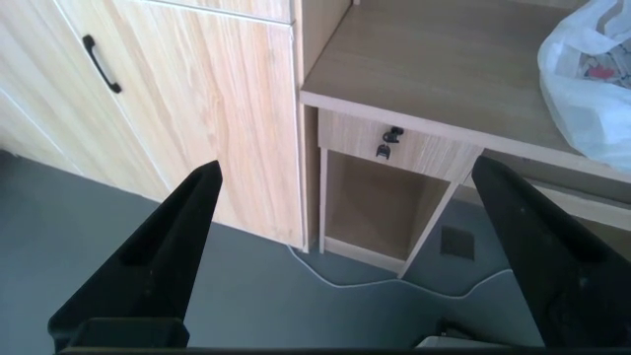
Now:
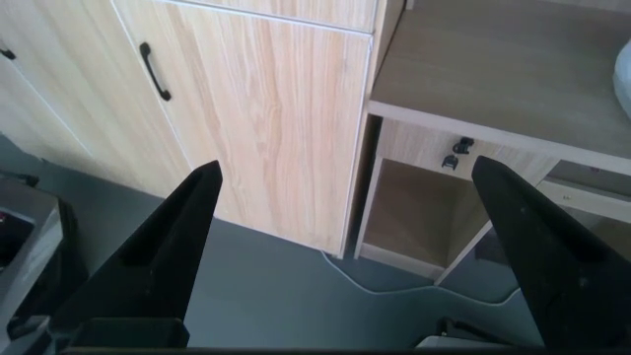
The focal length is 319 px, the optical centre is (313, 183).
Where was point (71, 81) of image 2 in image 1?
[28, 74]
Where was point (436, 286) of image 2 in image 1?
[399, 279]
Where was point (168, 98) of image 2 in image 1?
[118, 90]
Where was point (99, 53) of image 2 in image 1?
[48, 46]
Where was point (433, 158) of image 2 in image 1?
[369, 148]
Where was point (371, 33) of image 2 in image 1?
[289, 23]
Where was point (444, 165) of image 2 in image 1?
[378, 154]
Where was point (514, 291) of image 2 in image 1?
[476, 284]
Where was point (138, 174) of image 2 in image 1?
[106, 168]
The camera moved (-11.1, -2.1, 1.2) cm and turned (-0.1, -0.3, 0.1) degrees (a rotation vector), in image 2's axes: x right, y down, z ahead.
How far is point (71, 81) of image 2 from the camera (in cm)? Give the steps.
In image 1: (28, 74)
Lens distortion: small
Without the rotation = (28, 74) rotated by (0.1, 0.3, -0.1) degrees = (31, 74)
Parallax in x = 31 − 71 = -40 px
Pixels from centre = 31 − 313 = -282 px
Depth = (focal length × move right − pixels from centre × move ahead) ÷ parallax = (319 × (-11.1) − (-282) × 1.2) ÷ (-40) = (-3540.9 − (-338.4)) ÷ (-40) = -3202.5 ÷ (-40) = 80.1 cm
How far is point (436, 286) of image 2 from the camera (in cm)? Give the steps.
In image 1: (399, 279)
Lens distortion: small
Without the rotation = (399, 279) rotated by (0.1, 0.3, -0.1) degrees = (401, 278)
Parallax in x = 401 − 436 = -35 px
Pixels from centre = 401 − 313 = 88 px
Depth = (focal length × move right − pixels from centre × move ahead) ÷ parallax = (319 × (-11.1) − 88 × 1.2) ÷ (-35) = (-3540.9 − 105.6) ÷ (-35) = -3646.5 ÷ (-35) = 104.2 cm
